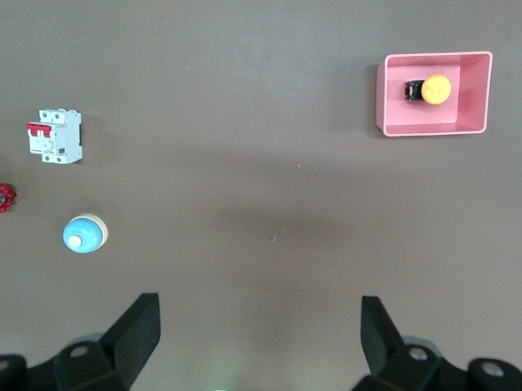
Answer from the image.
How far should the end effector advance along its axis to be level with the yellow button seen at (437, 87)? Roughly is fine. Roughly 12 inches ahead of the tips.
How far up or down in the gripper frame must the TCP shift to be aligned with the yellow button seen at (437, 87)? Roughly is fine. Just 6 inches up.
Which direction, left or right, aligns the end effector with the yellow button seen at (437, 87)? Right for the yellow button seen at (437, 87).
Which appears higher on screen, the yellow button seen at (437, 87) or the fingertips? In the picture, the yellow button seen at (437, 87) appears higher than the fingertips.
